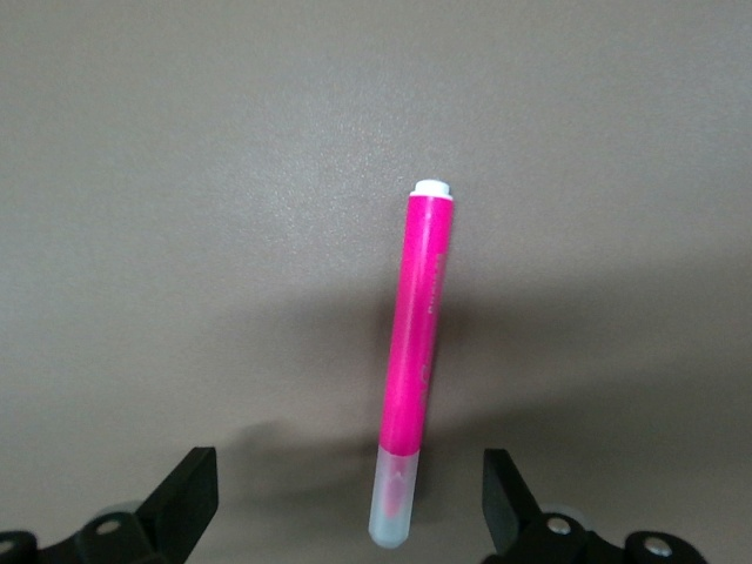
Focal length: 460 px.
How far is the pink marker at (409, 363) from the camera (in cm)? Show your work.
Physical span ≈ 1.4 cm
Endpoints: (389, 361), (430, 366)
Apparent span = √((430 − 389)² + (366 − 361)²) = 41 px
Depth = focal length × physical span / apparent span = 460 × 1.4 / 41 = 15.7 cm
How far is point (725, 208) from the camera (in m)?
0.15
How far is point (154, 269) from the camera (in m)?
0.17
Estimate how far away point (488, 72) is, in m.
0.15
